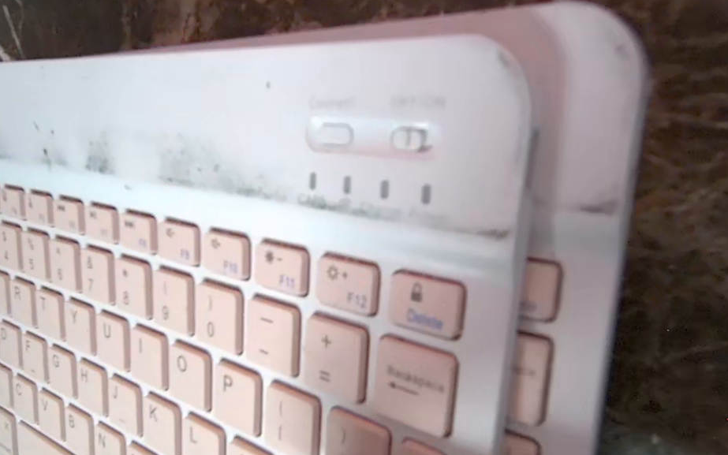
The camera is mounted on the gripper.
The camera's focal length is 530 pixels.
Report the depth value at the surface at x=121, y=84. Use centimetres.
It's about 13.8 cm away.
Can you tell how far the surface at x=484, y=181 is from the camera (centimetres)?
I'd estimate 8.6 cm.
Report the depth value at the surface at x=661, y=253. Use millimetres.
Estimated at 108 mm.
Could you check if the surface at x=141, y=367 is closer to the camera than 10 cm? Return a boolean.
false
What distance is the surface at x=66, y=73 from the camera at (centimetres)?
Maybe 15.2 cm.
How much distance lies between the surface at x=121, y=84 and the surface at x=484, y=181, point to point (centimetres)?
That's roughly 10.1 cm.
